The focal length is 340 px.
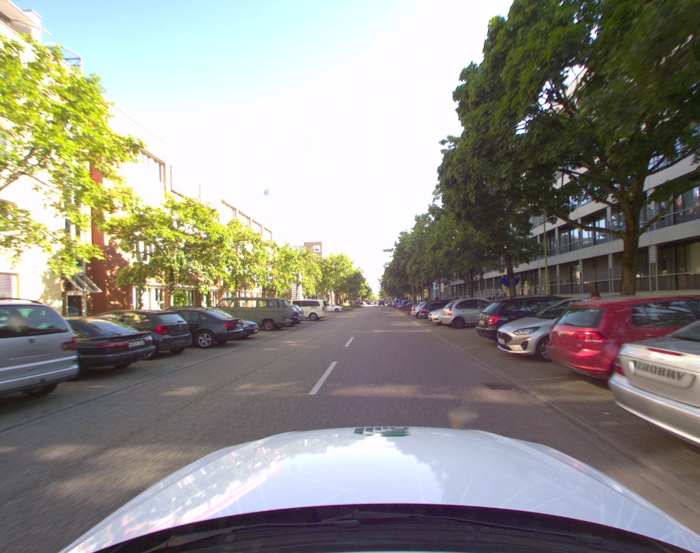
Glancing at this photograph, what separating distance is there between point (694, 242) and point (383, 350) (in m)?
21.9

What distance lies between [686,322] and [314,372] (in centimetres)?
618

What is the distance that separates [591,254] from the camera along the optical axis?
85.7 ft

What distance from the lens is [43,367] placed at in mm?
5759

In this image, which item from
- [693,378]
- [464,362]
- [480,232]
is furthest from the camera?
[480,232]

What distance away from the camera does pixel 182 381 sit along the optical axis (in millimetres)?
7341

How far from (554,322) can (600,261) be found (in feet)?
88.7

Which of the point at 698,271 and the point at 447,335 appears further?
the point at 698,271

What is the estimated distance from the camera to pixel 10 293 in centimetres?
1759

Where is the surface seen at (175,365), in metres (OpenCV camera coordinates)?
(-4.67, 2.39, 9.39)

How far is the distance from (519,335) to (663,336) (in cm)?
418

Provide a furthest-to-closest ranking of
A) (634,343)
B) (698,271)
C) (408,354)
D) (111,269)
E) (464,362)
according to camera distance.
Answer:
(111,269)
(698,271)
(408,354)
(464,362)
(634,343)

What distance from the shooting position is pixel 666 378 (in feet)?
8.85

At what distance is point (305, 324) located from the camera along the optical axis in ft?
80.0

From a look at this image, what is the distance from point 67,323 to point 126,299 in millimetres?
20960

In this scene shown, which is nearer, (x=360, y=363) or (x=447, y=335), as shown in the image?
(x=360, y=363)

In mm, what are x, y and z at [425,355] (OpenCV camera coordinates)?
(2089, 2144, 8956)

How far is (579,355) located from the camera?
194 inches

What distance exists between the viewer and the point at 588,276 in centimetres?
2841

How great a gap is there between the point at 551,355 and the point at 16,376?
8.66 m

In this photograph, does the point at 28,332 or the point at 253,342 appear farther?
the point at 253,342

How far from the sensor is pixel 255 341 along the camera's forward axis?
569 inches

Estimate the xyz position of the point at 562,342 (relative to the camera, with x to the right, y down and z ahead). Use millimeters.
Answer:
(3687, 1121, 5477)
